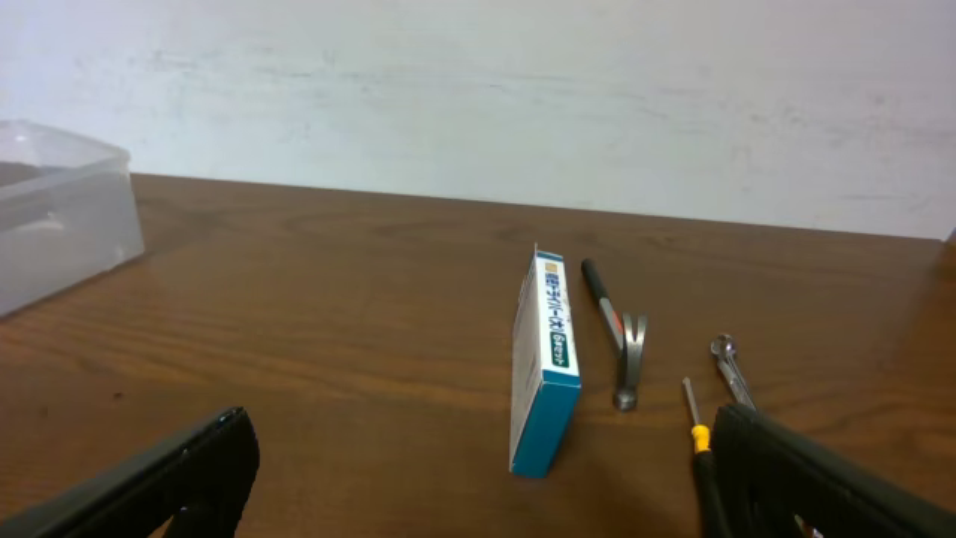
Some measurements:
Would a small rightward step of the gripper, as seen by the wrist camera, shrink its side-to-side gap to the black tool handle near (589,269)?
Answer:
yes
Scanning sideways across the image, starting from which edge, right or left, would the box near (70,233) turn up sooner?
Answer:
left
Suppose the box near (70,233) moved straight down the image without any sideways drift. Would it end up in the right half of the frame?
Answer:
no
